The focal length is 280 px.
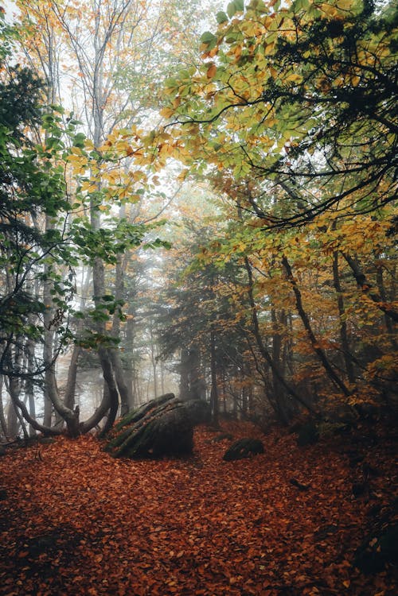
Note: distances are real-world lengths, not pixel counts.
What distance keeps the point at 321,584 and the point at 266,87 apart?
5686 millimetres

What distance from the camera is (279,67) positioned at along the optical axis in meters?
2.44

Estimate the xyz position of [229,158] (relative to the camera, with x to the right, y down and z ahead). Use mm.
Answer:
(333, -1520, 3053)

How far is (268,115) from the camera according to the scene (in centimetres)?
290

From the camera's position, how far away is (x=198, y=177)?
938 cm

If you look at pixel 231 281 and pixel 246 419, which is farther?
pixel 246 419

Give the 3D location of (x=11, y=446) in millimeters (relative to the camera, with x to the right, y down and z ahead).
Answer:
(-6664, 5277, 9977)

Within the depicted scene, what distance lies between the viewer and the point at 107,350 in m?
9.63

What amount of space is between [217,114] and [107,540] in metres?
6.48

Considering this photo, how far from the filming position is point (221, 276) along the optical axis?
1395 cm

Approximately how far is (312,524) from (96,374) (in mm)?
25704

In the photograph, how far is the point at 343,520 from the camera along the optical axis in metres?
4.59

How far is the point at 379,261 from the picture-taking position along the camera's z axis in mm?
6801

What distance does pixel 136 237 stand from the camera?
460cm

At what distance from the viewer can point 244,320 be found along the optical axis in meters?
13.2

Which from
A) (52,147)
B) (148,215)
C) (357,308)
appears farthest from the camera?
(148,215)

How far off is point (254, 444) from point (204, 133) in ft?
30.1

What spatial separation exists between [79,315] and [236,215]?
6685 millimetres

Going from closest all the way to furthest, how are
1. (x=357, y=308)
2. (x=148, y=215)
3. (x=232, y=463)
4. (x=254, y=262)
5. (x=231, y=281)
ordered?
(x=357, y=308)
(x=232, y=463)
(x=254, y=262)
(x=231, y=281)
(x=148, y=215)

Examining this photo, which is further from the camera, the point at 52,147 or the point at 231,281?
the point at 231,281

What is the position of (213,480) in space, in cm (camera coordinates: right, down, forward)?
(40, 490, 753)

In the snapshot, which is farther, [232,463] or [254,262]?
[254,262]

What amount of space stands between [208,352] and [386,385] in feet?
27.5
